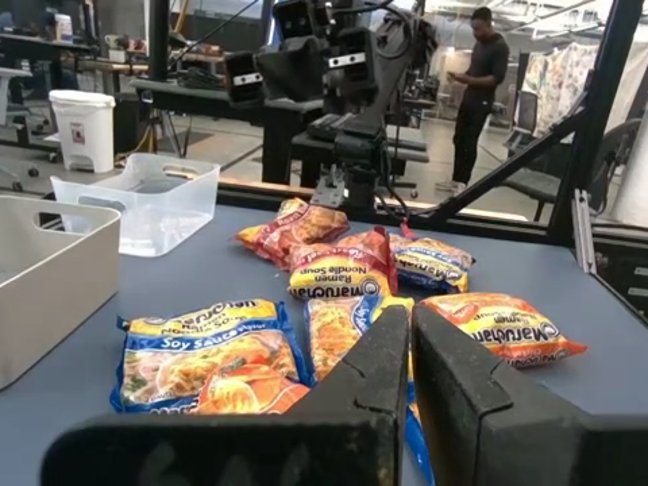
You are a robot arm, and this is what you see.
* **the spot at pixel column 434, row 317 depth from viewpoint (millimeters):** 95
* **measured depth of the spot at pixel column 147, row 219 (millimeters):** 529
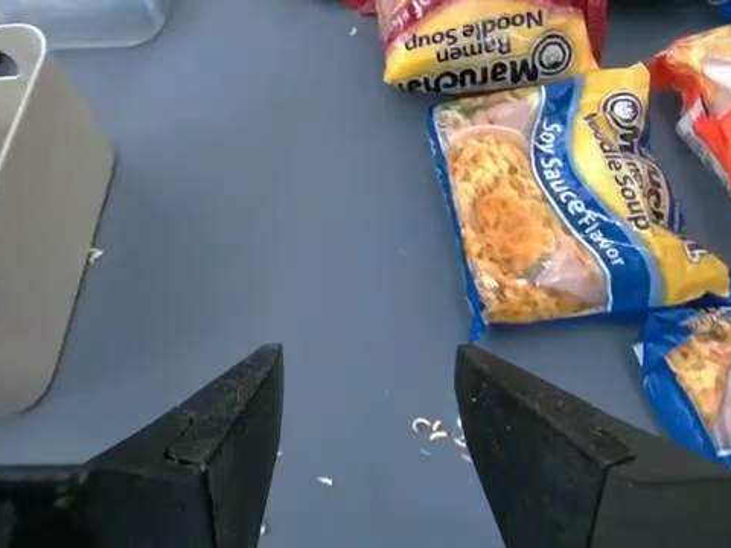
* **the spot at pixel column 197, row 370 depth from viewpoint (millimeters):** 239
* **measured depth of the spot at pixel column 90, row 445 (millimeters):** 228
